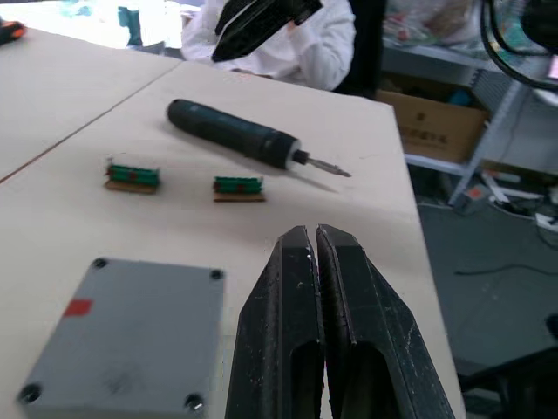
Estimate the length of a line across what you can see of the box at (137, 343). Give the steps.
Real size ≈ 7.4 cm
Edges: (50, 337), (219, 350)
Size in the image = √((219 − 50)² + (350 − 337)²) = 169 px
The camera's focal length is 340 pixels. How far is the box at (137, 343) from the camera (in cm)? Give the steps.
Distance = focal length × real size / size in the image = 340 × 7.4 / 169 = 14.9 cm
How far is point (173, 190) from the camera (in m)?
0.33
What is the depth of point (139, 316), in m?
0.16
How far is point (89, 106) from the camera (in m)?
0.43
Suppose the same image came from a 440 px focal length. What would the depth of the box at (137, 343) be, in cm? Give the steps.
Distance = focal length × real size / size in the image = 440 × 7.4 / 169 = 19.3 cm
